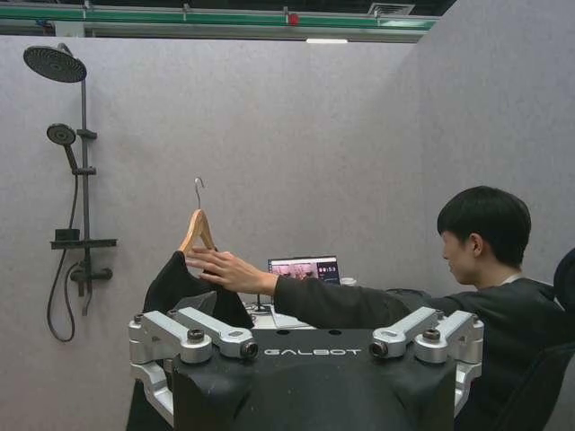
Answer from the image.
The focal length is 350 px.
Find the distance between the point at (480, 46) and the camera. Use m. Answer in a sentence. -> I'd estimate 1.51 metres.
What is the distance between the camera and the point at (346, 92), in m? Answer in a sentence. -> Its depth is about 1.99 metres.
How much distance separates the camera from the point at (394, 202), in m? Answer in a sentence. -> I'd say 2.01 metres.
